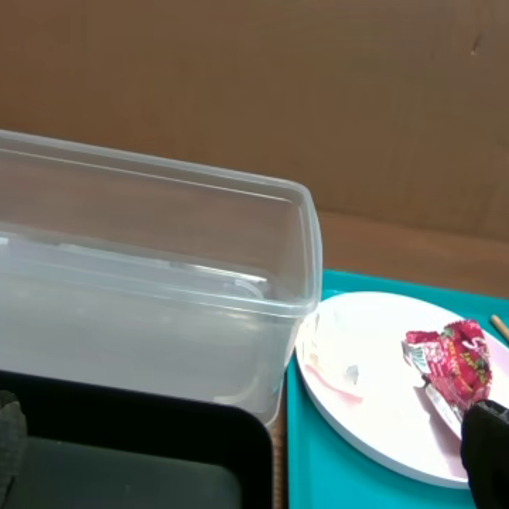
Compared with the left side of the image, does the right side show more or less of the crinkled red snack wrapper?
(A) more
(B) less
-> A
As a diptych made by cutting this image in two, which panel omits the part of the small plate at (375, 407), right or left?
(A) right
(B) left
-> B
Coming at the crinkled red snack wrapper from the side opposite the gripper: is that from the right or left in the image?
(A) right
(B) left
-> A
